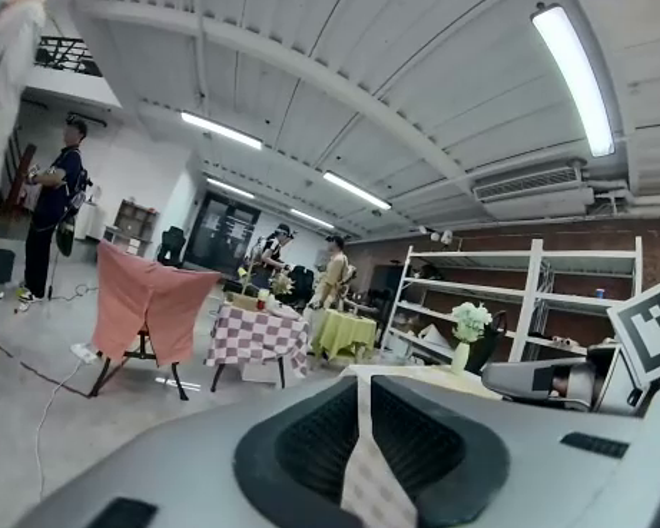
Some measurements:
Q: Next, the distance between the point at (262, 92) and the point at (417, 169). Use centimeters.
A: 227 cm
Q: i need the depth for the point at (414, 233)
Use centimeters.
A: 438 cm
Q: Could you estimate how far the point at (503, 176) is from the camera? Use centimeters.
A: 208 cm
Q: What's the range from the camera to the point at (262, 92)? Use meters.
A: 2.26 m
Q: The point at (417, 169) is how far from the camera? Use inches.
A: 111 in
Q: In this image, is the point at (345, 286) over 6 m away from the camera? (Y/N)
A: N
